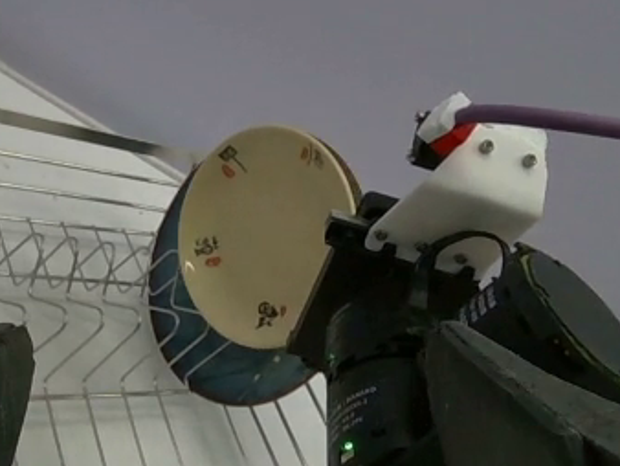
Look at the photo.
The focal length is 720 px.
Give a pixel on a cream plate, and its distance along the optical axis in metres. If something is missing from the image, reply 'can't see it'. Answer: <261, 232>, 0.511 m
